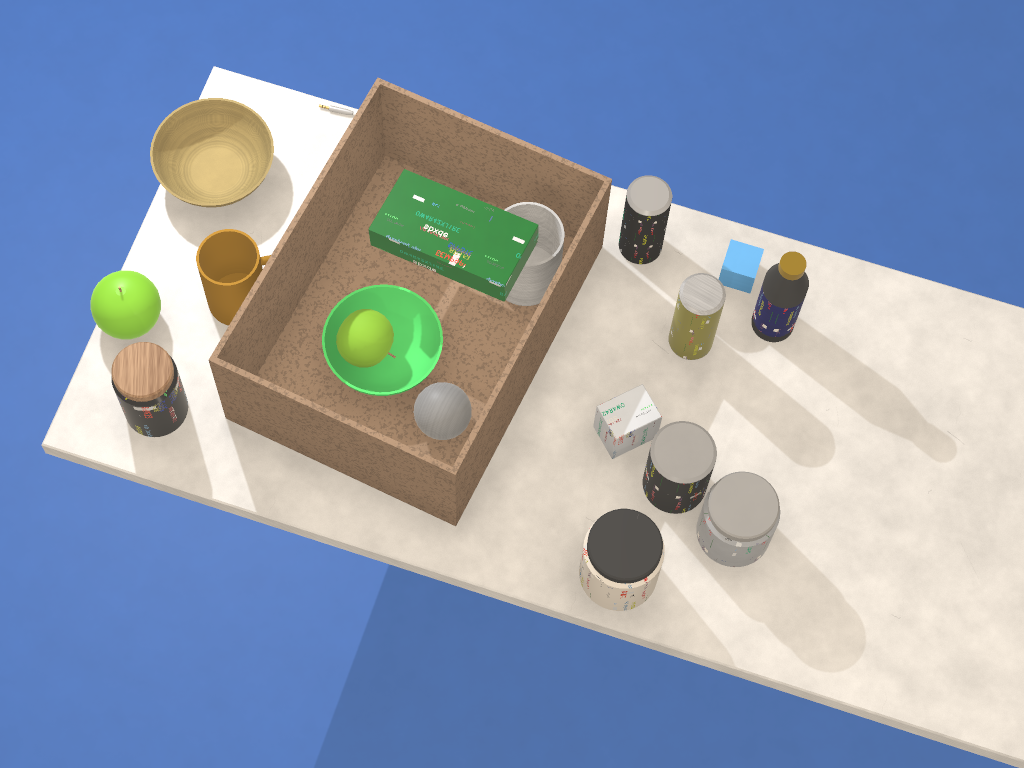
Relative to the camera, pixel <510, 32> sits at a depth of 11 ft.
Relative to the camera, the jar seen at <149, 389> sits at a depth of 7 ft.
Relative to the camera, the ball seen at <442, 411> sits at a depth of 7 ft.
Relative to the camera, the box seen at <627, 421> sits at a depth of 7 ft.
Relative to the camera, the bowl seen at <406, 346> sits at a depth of 8 ft.
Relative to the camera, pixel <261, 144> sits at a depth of 8 ft.
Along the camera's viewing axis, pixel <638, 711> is 10 ft out.
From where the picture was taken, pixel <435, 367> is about 8 ft away.
